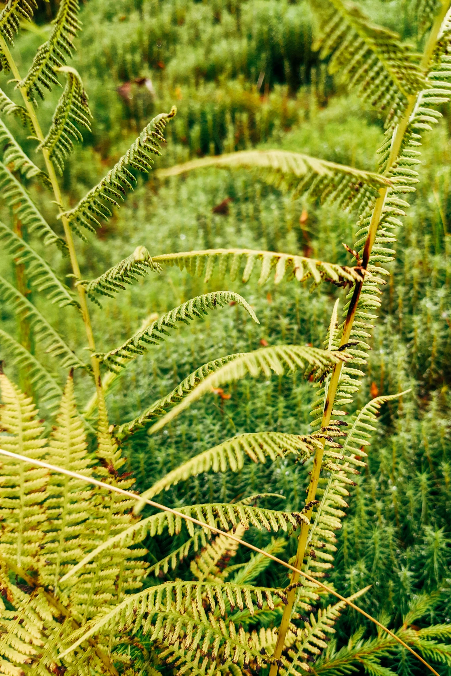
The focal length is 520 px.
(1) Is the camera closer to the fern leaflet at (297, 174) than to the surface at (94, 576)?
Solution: yep
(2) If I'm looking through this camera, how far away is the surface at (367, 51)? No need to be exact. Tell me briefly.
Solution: Close to 0.20 m.
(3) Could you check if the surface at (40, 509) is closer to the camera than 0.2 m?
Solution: nope
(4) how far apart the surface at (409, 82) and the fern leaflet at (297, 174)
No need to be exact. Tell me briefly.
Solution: Close to 0.06 m.
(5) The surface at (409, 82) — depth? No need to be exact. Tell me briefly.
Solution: 0.21 m from the camera.
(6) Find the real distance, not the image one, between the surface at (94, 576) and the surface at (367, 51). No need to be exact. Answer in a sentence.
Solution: They're about 0.28 m apart.
